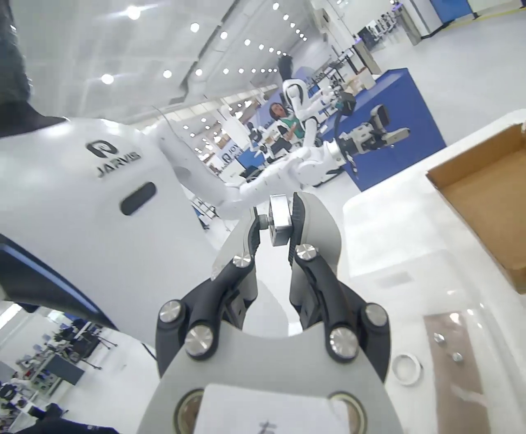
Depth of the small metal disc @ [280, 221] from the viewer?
0.12 m
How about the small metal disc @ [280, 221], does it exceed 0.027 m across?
no
